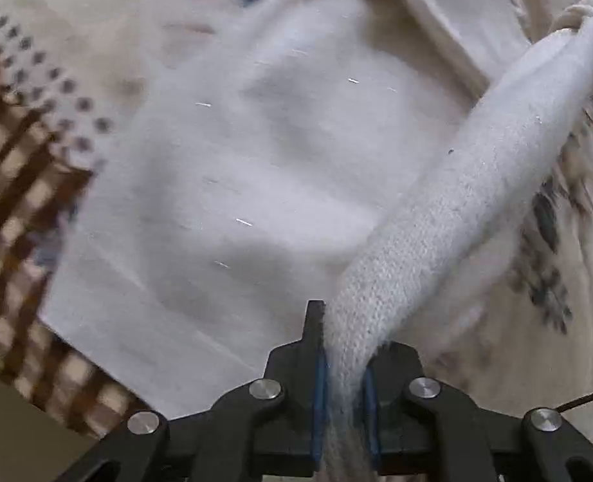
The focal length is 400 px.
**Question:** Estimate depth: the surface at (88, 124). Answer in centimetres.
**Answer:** Looks like 23.5 cm.

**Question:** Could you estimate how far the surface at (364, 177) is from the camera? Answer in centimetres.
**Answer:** Roughly 27.2 cm from the viewpoint.

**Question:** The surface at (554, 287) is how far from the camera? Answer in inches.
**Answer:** The depth is 12.5 in.

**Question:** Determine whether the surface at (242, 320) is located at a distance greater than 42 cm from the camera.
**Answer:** no

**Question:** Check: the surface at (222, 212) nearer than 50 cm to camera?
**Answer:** yes

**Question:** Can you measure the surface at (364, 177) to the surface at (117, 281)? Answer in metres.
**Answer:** They're about 0.178 m apart.

